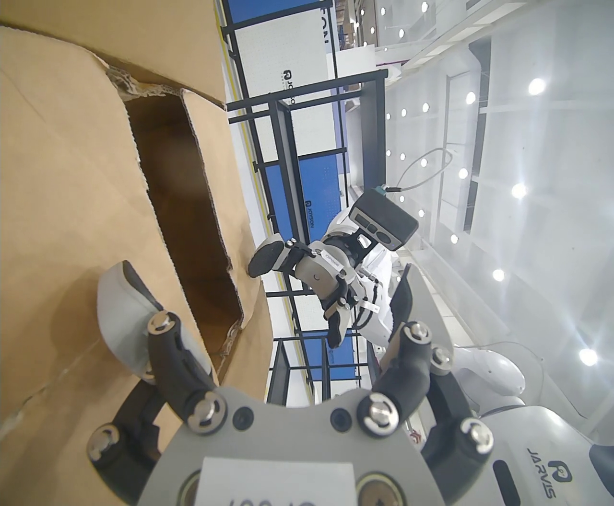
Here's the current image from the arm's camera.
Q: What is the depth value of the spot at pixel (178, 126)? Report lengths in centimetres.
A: In camera coordinates, the spot at pixel (178, 126) has a depth of 26.2 cm.
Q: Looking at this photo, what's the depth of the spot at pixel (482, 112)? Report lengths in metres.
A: The depth of the spot at pixel (482, 112) is 3.837 m.
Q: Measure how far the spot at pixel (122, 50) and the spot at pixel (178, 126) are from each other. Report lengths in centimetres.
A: distance from the spot at pixel (122, 50) to the spot at pixel (178, 126) is roughly 16.5 cm
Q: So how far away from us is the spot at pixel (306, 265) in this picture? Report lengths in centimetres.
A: The z-distance from the camera to the spot at pixel (306, 265) is 28.6 cm.
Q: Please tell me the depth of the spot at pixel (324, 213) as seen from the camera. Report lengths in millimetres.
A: The z-distance from the camera to the spot at pixel (324, 213) is 3090 mm.
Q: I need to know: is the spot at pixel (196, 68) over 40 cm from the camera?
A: no
